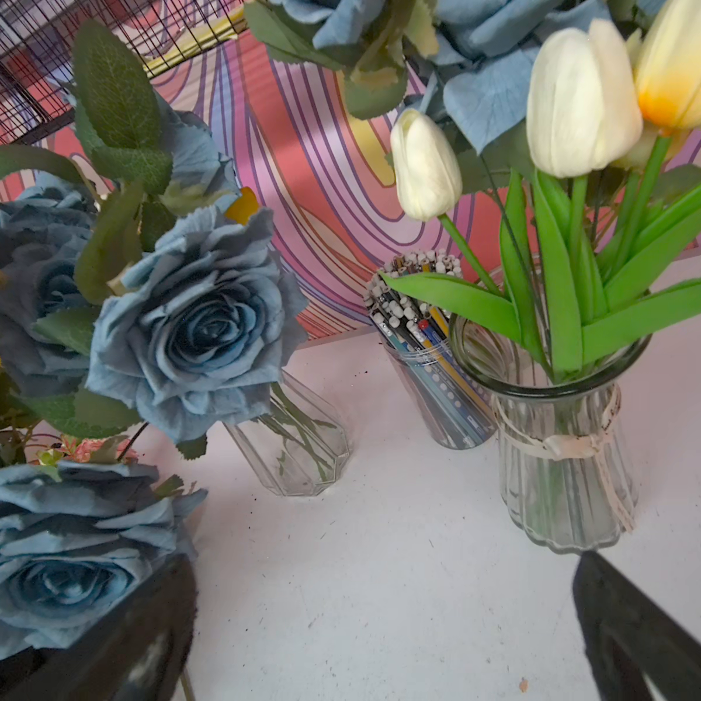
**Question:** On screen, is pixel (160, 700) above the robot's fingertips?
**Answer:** no

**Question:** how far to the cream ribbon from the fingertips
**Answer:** about 0.162 m

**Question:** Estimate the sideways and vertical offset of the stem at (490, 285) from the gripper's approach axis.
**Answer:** right by 0.055 m; up by 0.020 m

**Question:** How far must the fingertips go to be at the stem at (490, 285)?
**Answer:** about 0.159 m

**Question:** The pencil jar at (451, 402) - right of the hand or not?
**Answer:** yes

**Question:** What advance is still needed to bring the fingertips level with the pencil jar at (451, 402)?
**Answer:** about 0.250 m

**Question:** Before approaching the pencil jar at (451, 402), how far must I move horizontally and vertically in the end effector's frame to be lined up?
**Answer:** right by 0.058 m; down by 0.120 m

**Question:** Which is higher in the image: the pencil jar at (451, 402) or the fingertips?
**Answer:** the pencil jar at (451, 402)

